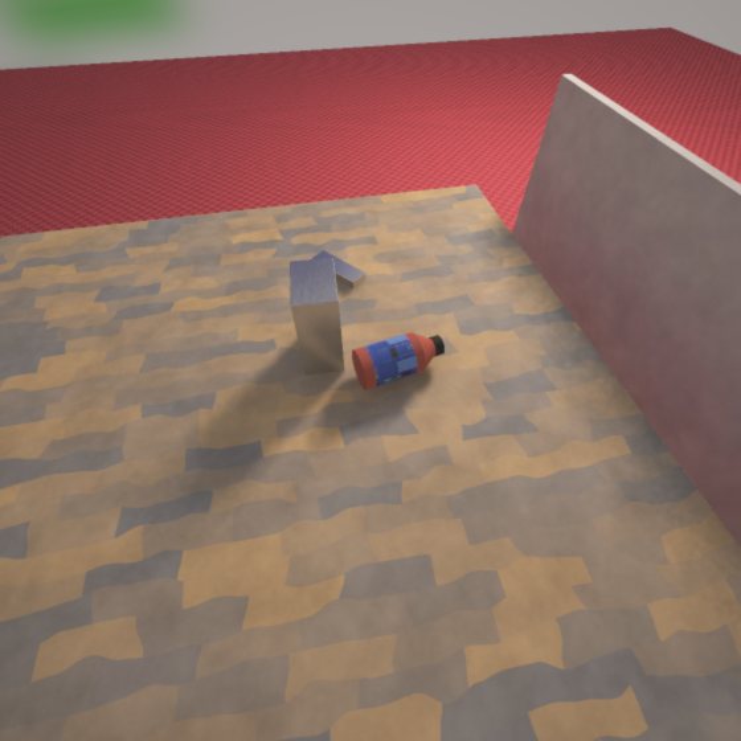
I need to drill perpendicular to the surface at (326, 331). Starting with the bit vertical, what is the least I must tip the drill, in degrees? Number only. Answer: 90
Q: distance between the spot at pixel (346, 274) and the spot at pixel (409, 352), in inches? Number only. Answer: 9.4
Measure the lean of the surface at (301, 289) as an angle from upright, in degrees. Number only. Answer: 90
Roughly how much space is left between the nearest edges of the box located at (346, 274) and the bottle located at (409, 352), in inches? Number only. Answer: 6.5
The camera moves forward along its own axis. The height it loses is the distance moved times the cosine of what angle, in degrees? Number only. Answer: 38
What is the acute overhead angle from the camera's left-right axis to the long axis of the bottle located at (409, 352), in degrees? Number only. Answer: 22
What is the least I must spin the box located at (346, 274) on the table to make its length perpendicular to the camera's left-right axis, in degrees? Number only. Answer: 50
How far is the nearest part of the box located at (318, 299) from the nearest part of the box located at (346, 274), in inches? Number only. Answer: 3.9
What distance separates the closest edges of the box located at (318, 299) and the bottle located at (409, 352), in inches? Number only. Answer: 0.5
